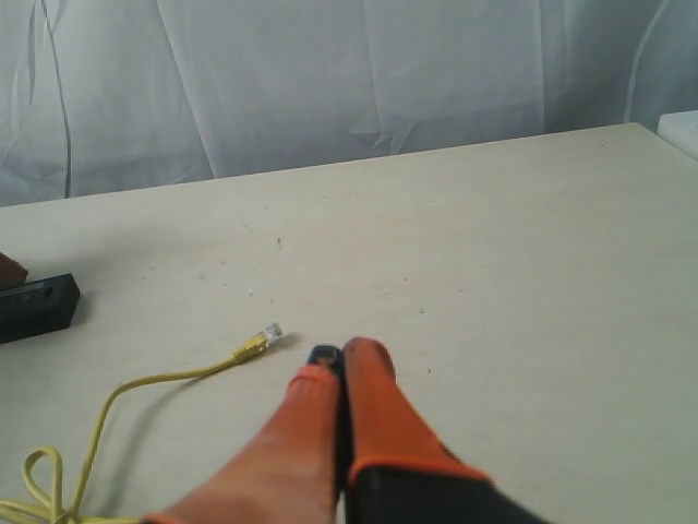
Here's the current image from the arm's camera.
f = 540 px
nearer the camera? the surface at x=500, y=106 or the surface at x=307, y=379
Answer:
surface at x=307, y=379
I need to know: is the surface at x=584, y=321 over 86 cm from the camera? Write 1 for yes and 0 for no.
Answer:
0
i need the depth for the surface at x=434, y=304
Answer in centimetres. Leave out the unit.
Answer:
42.6
